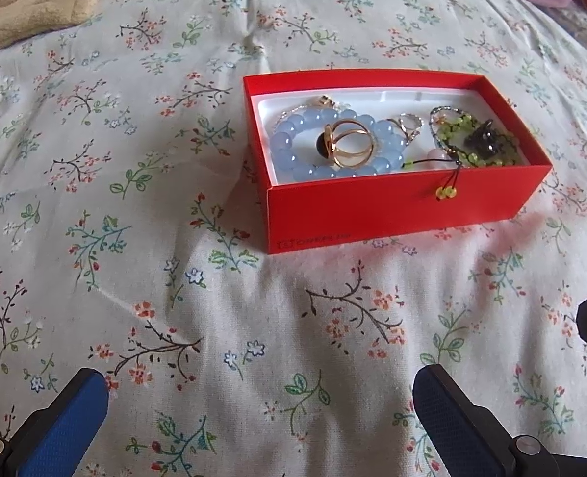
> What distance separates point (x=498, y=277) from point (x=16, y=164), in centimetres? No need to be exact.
38 centimetres
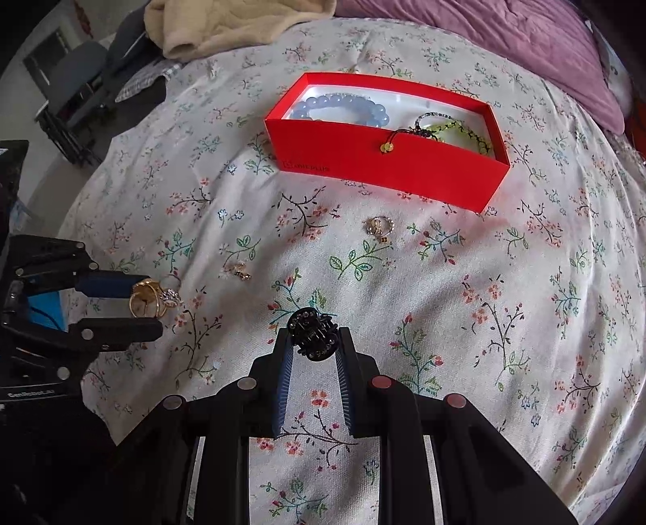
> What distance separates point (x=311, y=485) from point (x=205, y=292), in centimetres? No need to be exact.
15 centimetres
